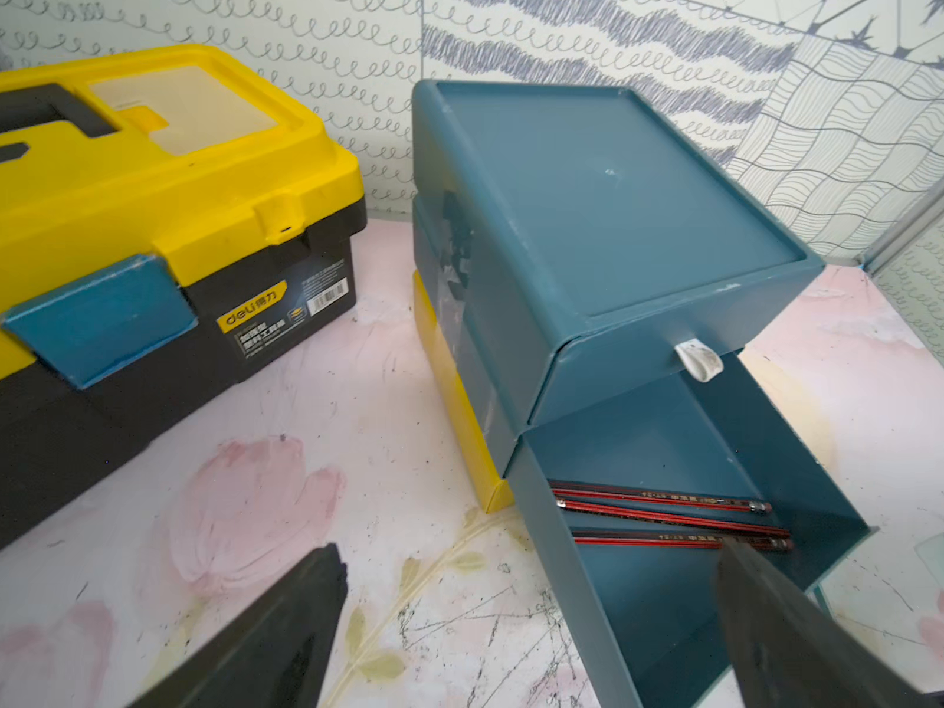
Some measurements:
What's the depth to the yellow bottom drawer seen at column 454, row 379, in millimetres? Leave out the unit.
310

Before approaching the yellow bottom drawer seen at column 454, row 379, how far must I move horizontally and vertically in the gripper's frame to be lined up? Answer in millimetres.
left 58, down 75

